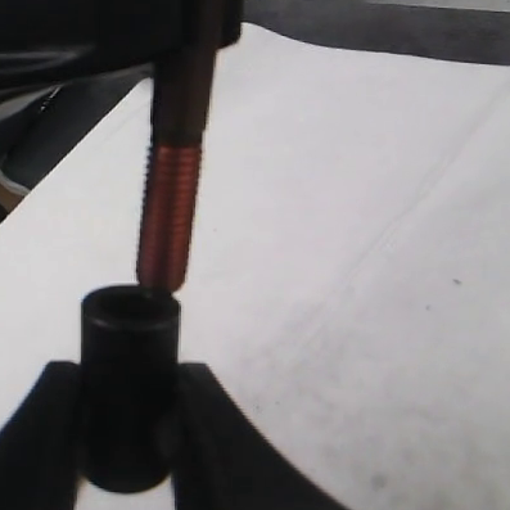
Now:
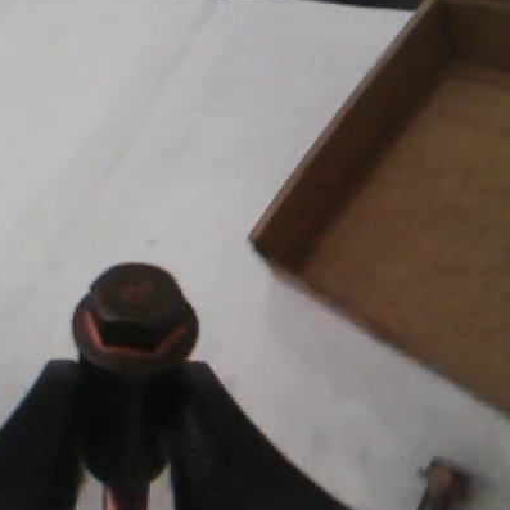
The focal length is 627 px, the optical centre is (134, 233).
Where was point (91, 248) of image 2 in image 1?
[384, 282]
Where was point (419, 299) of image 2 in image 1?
out of view
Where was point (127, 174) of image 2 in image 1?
[424, 219]
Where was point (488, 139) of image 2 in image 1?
out of view
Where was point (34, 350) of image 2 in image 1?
[321, 367]
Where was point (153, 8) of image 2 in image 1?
[448, 74]
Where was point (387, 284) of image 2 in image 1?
out of view
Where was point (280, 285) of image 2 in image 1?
out of view
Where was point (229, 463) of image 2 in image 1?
on the gripper
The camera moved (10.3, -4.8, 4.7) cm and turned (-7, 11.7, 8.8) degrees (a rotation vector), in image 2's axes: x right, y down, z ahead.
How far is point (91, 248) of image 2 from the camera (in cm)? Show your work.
Same point in image 1: (384, 282)
Lens distortion: small
Corrected for the turn = (384, 282) rotated by (7, -11.7, -8.8) degrees = (244, 178)
Shift in x = 244 − 91 = 153 px
Pixels from centre = 244 − 134 = 110 px
Depth = (focal length × move right − pixels from centre × move ahead) / shift = (627 × 10.3 − 110 × 4.7) / 153 = (6458.1 − 517) / 153 = 5941.1 / 153 = 38.8 cm
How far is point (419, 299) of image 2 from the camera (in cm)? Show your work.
Same point in image 1: out of view, so can't triangulate
Estimated depth ≈ 28.8 cm
